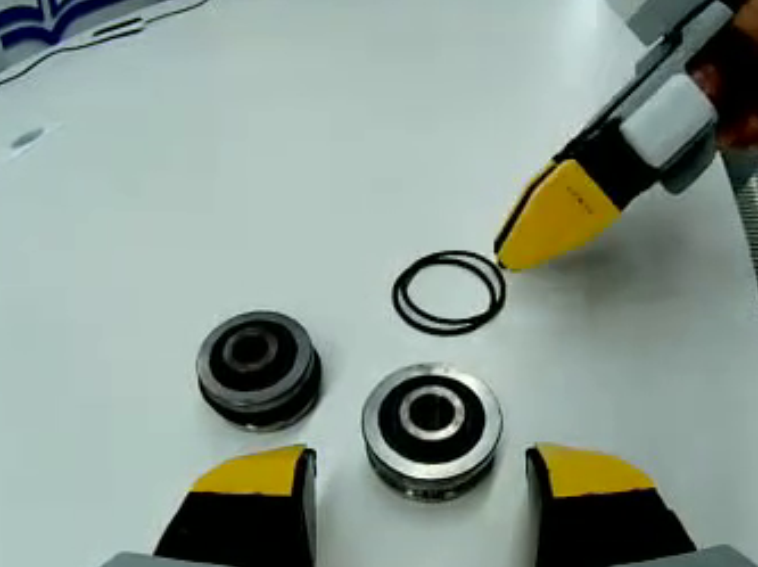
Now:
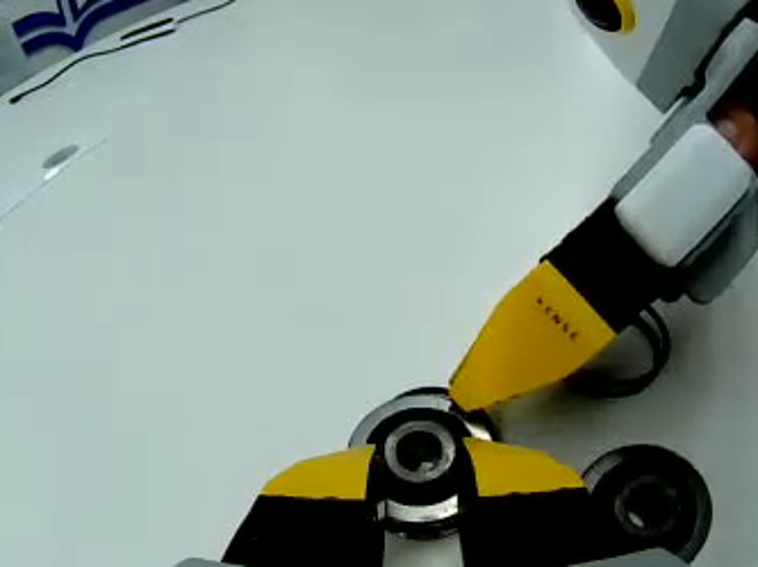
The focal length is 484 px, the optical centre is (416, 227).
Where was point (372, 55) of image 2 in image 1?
[313, 56]
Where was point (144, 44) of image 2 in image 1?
[114, 41]
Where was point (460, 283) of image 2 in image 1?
[340, 240]
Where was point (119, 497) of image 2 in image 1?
[44, 398]
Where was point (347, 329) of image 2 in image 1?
[240, 272]
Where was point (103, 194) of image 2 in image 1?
[63, 170]
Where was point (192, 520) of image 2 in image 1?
[96, 413]
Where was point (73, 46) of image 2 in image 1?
[50, 41]
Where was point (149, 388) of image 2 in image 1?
[80, 316]
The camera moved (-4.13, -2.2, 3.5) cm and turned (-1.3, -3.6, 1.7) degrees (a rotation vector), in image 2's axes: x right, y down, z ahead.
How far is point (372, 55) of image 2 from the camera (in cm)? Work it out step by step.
Same point in image 1: (313, 56)
Lens distortion: too large to triangulate
Depth by eye ≈ 45.7 cm
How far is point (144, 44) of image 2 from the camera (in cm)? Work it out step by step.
Same point in image 1: (114, 41)
Lens distortion: too large to triangulate
Depth by eye ≈ 69.3 cm
